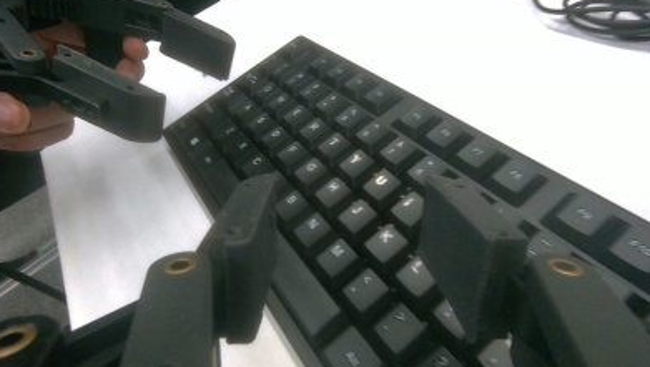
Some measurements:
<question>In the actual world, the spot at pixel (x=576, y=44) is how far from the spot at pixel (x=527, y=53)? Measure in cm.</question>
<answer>2.7</answer>
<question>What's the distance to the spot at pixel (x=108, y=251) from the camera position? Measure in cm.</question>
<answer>21.6</answer>
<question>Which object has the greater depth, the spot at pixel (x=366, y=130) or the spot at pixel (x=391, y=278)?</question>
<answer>spot at pixel (x=366, y=130)</answer>
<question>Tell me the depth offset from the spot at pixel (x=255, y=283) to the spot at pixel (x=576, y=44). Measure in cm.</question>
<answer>14.9</answer>
